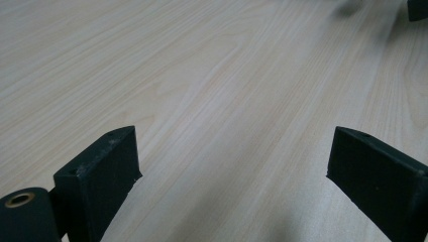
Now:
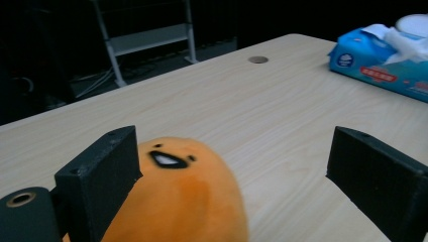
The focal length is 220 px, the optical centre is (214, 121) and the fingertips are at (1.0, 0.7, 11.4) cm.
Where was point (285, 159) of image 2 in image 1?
[121, 109]
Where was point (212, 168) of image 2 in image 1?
out of view
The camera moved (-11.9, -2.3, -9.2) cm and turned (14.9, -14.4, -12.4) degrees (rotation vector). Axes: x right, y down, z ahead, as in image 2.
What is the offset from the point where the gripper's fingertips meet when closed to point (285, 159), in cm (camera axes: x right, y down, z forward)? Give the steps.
In image 1: (121, 109)
Lens distortion: small
Corrected for the turn = (121, 109) rotated by (-14.9, 14.4, 12.4) degrees = (179, 153)
Shift in x = 179 − 285 = -106 px
Pixels from centre = 179 − 214 = -35 px
Depth = (focal length × move right − pixels from centre × move ahead) / shift = (220 × (-11.9) − (-35) × (-9.2)) / (-106) = (-2618 − 322) / (-106) = -2940 / (-106) = 27.7 cm
Right of the camera = (x − centre x) × depth / focal length = (285 − 214) × 27.7 / 220 = 8.9 cm
Down from the camera = (y − centre y) × depth / focal length = (159 − 121) × 27.7 / 220 = 4.8 cm
Offset = (right, down, depth) − fingertips = (8.9, 4.8, 27.7) − (1.0, 0.7, 11.4) = (7.9, 4.1, 16.3) cm
Between the fingers? no
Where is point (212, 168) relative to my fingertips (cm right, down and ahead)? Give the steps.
In image 1: out of view, so can't triangulate
Depth by eye ≈ 15.7 cm
Right of the camera = (x − centre x) × depth / focal length = (212 − 214) × 15.7 / 220 = -0.1 cm
Down from the camera = (y − centre y) × depth / focal length = (168 − 121) × 15.7 / 220 = 3.4 cm
Offset = (right, down, depth) − fingertips = (-0.1, 3.4, 15.7) − (1.0, 0.7, 11.4) = (-1.1, 2.7, 4.3) cm
Between the fingers? no
